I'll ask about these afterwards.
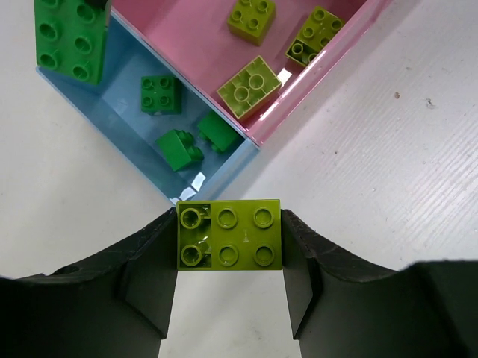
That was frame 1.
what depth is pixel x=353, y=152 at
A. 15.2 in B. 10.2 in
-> B
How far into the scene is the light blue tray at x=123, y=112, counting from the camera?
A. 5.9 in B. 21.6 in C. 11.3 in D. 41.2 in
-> C
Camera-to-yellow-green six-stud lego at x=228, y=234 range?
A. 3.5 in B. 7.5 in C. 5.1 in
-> C
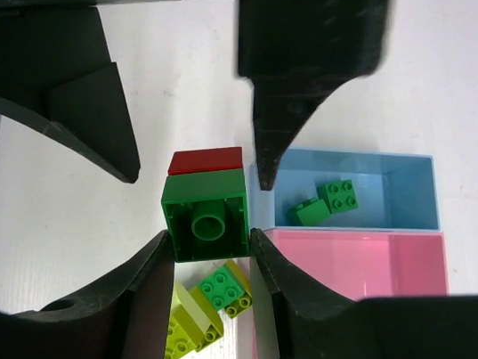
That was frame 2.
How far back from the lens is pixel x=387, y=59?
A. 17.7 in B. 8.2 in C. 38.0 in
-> A
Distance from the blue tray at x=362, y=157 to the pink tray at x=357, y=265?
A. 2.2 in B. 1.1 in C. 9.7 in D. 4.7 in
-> D
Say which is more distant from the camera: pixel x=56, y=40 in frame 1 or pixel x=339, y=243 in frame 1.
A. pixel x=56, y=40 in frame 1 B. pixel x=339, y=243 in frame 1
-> B
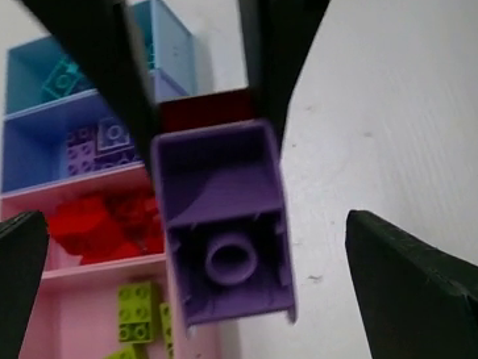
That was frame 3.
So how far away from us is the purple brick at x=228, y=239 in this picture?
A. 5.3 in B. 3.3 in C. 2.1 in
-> A
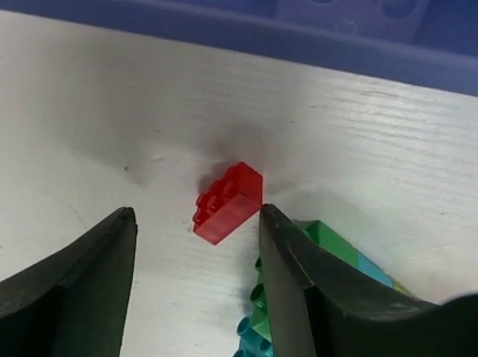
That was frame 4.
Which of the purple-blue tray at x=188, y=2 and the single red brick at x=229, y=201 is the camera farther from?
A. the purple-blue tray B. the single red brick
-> B
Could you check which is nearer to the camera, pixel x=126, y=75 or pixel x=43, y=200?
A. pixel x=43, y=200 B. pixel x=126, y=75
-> B
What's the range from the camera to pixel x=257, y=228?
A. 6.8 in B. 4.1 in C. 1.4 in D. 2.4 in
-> A
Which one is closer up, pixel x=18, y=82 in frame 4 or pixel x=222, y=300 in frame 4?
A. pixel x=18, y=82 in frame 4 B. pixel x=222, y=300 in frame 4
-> A
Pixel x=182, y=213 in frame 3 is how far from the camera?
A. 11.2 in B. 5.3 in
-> B
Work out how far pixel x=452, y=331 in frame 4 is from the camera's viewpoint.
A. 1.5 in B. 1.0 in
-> A
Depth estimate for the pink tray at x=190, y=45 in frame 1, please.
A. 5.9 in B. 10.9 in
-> B
